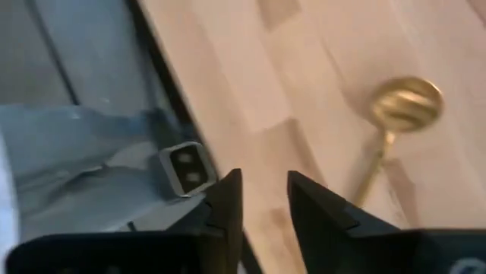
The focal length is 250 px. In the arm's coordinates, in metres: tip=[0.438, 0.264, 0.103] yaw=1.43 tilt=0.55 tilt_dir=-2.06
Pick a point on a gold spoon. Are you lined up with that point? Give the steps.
Gold spoon: pixel (397, 114)
Going straight down, the gripper lands at: (324, 141)
Gap right in the image ~ 0.047 m
Gap up in the image ~ 0.024 m
Image right, in the arm's axes = (cos(yaw), sin(yaw)) = (cos(1.43), sin(1.43)) = (0.140, 0.990)
Image up, in the arm's axes = (-sin(yaw), cos(yaw)) = (-0.990, 0.140)
Move = gap right * image right + gap up * image up = 0.047 * (0.140, 0.990) + 0.024 * (-0.990, 0.140) = (-0.017, 0.050) m
New position = tip + move = (0.438, 0.264) + (-0.017, 0.050) = (0.421, 0.314) m
Length of the move = sqrt((-0.017)**2 + 0.050**2) = 0.053 m
Lined up (within 0.02 m)? 0.053 >= 0.02, so no
